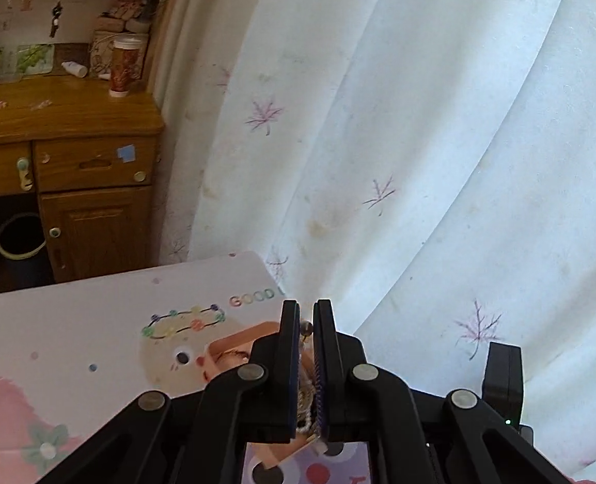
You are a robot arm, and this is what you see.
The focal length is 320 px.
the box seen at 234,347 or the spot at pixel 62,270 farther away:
The spot at pixel 62,270
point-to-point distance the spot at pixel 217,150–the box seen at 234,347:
30.3 centimeters
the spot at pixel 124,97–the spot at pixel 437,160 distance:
85.5 centimeters
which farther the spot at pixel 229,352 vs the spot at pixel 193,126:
The spot at pixel 193,126
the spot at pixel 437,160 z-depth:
35.3 centimeters
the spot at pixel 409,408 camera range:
6.6 centimeters
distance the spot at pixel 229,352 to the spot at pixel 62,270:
73.9 centimeters
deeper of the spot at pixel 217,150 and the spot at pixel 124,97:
The spot at pixel 124,97
